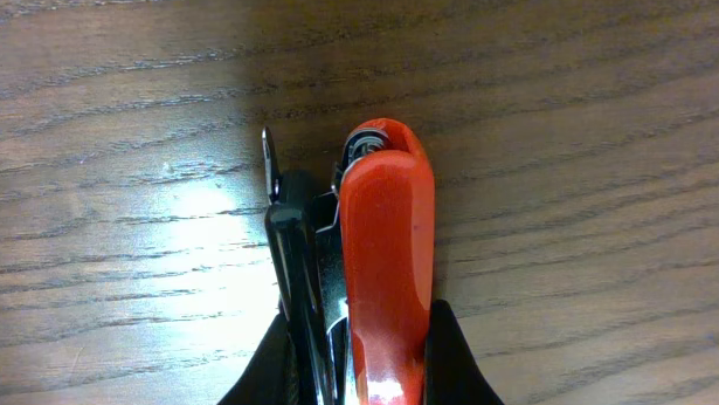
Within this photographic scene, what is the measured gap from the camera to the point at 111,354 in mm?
102

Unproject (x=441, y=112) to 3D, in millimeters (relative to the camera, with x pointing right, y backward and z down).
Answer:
(17, -77, -18)

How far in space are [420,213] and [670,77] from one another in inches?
2.36

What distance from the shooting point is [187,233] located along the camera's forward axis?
0.086 metres

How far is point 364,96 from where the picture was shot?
0.244 ft

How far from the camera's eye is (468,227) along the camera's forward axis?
9.0 centimetres

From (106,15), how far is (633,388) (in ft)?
0.558

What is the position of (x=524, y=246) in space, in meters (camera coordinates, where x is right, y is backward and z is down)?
(0.040, -0.093, 0.011)

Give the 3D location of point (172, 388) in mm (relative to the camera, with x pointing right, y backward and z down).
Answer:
(-55, -109, 54)

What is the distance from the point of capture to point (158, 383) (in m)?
0.108

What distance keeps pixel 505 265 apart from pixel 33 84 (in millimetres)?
108

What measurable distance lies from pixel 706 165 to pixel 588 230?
2.8cm

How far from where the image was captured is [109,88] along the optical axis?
0.071 m

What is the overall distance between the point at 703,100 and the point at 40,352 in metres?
0.170

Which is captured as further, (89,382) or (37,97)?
(89,382)

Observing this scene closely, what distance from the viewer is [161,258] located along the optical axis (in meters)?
0.089

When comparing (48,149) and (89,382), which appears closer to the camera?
(48,149)

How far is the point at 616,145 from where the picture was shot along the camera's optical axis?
0.082 m

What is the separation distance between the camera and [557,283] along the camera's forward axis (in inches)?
3.91

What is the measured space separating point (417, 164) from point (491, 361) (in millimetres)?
78

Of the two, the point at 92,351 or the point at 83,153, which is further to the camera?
the point at 92,351
